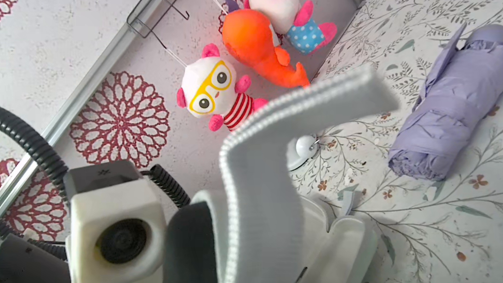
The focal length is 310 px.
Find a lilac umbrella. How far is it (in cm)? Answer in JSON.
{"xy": [472, 73], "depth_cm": 30.1}
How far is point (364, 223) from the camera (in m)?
0.309
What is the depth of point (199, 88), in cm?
60.8
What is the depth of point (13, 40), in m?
0.599
